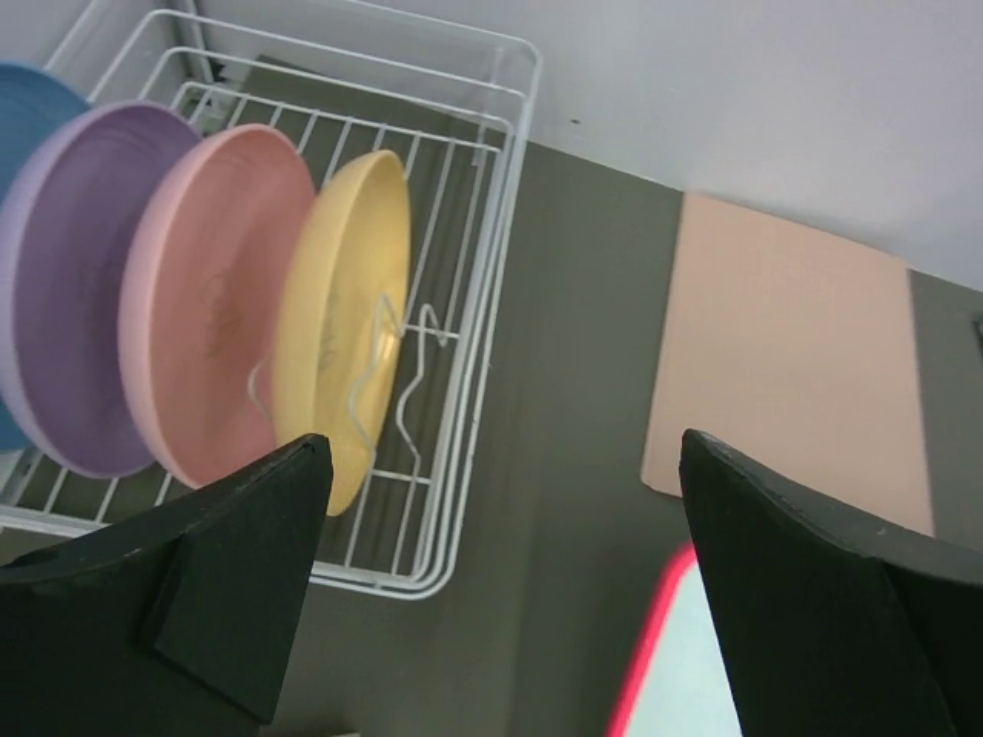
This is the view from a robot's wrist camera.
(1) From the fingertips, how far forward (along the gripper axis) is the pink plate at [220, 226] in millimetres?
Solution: 163 mm
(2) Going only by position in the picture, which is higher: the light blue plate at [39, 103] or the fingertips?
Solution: the light blue plate at [39, 103]
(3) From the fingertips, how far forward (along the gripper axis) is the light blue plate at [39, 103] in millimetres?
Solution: 215 mm
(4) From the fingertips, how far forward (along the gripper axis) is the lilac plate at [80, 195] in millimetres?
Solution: 152 mm
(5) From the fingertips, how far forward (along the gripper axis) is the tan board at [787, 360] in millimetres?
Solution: 263 mm
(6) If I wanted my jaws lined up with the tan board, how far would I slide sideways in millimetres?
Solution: 247 mm right
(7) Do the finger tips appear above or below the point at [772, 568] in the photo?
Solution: above
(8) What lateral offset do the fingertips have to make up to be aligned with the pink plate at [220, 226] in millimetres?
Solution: 142 mm left
